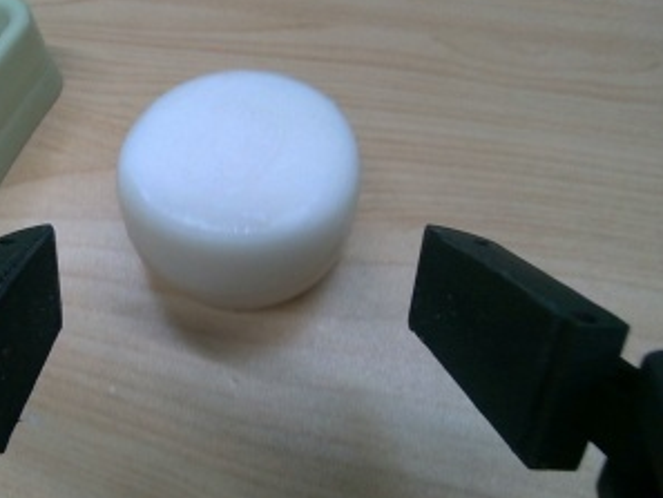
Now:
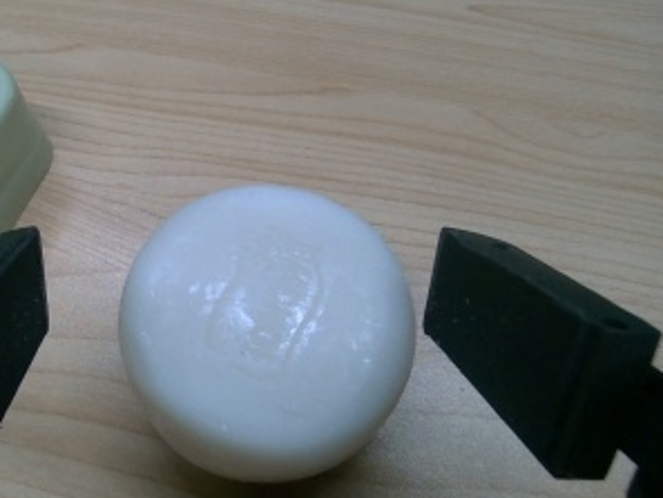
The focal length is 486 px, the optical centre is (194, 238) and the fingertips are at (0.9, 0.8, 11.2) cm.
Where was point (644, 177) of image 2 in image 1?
[581, 83]
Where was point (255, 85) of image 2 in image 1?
[241, 24]
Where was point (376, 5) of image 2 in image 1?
out of view
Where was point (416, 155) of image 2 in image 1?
[380, 72]
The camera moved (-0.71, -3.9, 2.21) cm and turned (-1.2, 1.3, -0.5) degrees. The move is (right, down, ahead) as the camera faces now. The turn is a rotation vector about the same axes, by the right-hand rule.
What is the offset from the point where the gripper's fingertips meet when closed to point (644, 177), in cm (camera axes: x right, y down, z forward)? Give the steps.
Same point in image 1: (581, 83)
Lens distortion: small
Without the rotation = (581, 83) rotated by (1.2, -1.3, 0.5) degrees = (567, 78)
Shift in y = 78 - 177 = -99 px
Pixels from centre = 78 - 238 = -160 px
Depth = (focal length * move down - pixels from centre * move ahead) / shift = (486 * (-3.9) - (-160) * 2.21) / (-99) = (-1895.4 - (-353.6)) / (-99) = -1541.8 / (-99) = 15.6 cm
Right of the camera: about 14.6 cm
Down from the camera: about -2.0 cm
Offset = (right, down, depth) - fingertips = (14.6, -2.0, 15.6) - (0.9, 0.8, 11.2) = (13.7, -2.8, 4.4) cm
Between the fingers? no
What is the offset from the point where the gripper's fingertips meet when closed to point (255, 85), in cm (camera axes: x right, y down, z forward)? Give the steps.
Same point in image 1: (241, 24)
Lens distortion: small
Without the rotation = (241, 24) rotated by (1.2, -1.3, 0.5) degrees = (232, 13)
Shift in y = 13 - 85 = -72 px
Pixels from centre = 13 - 238 = -225 px
Depth = (focal length * move down - pixels from centre * move ahead) / shift = (486 * (-3.9) - (-225) * 2.21) / (-72) = (-1895.4 - (-497.25)) / (-72) = -1398.15 / (-72) = 19.4 cm
Right of the camera = (x - centre x) * depth / focal length = (255 - 194) * 19.4 / 486 = 2.4 cm
Down from the camera = (y - centre y) * depth / focal length = (85 - 238) * 19.4 / 486 = -6.1 cm
Offset = (right, down, depth) - fingertips = (2.4, -6.1, 19.4) - (0.9, 0.8, 11.2) = (1.5, -6.9, 8.2) cm
Between the fingers? no
